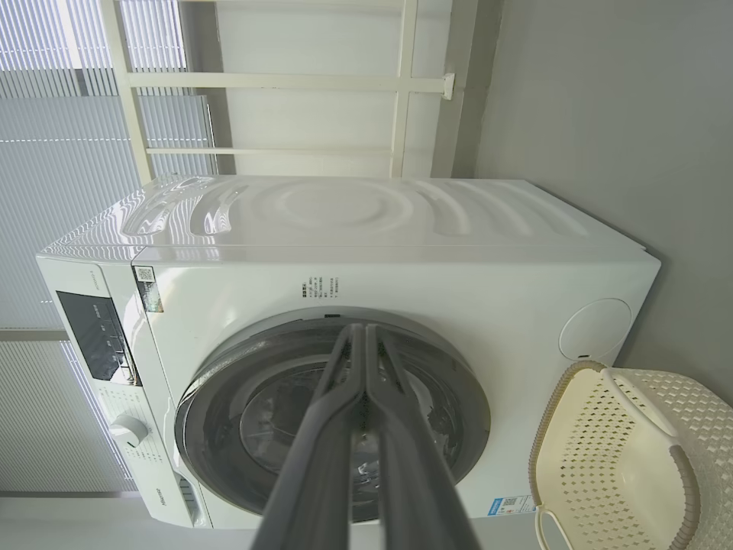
Report the depth value at pixel x=724, y=278. (in mm) No need to be exact. Answer in JSON.
=> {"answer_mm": 431}
Estimate the distance that separates pixel x=724, y=278 and pixel x=127, y=171. (in mm) No need to be exact. Answer in JSON.
=> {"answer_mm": 1378}
Measure how far pixel x=730, y=375 and pixel x=536, y=251 are from each other. (in mm) No need to be exact. Answer in JSON.
=> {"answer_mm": 247}
From where this photo was taken, how far away is pixel x=127, y=171? (in mm) No need to be exact. Answer in JSON.
=> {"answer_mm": 1123}
depth of pixel x=637, y=329
(in mm) No need to be exact. Answer in JSON.
=> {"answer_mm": 552}
Which sits closer to the camera, pixel x=287, y=244 or pixel x=461, y=470, in this frame? Answer in JSON.
=> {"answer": "pixel x=287, y=244"}
How far away from the viewer does pixel x=730, y=375 sit? (in mm) No need to be exact. Answer in JSON.
=> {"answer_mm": 420}
